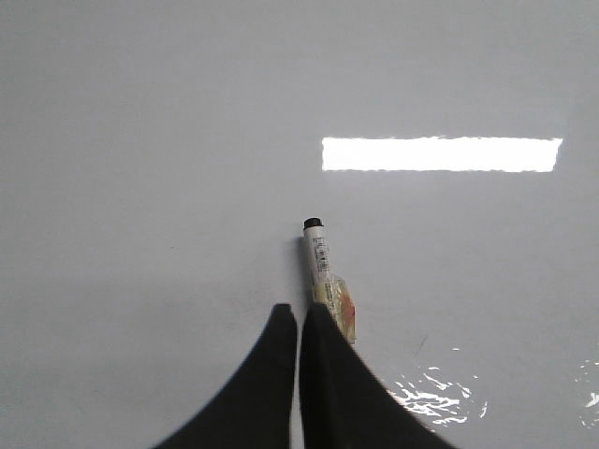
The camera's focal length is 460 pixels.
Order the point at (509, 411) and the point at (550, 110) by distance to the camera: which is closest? the point at (509, 411)
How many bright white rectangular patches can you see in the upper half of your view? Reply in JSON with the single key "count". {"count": 1}
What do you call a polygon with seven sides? A heptagon
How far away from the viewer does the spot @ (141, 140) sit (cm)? approx. 38 cm
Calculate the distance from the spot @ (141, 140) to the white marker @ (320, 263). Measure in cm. approx. 18 cm
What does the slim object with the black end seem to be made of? Probably plastic
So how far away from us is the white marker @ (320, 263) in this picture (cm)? approx. 33 cm
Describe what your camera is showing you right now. I see a mostly plain grey surface with a slim, pale pen-like object with a black end near the middle, touching or overlapping a small tan and yellowish item. A dark pointed shape, probably part of my gripper, juts up from the bottom edge. There is a bright white strip at the upper right and some patchy, wavy light marks at the lower right.
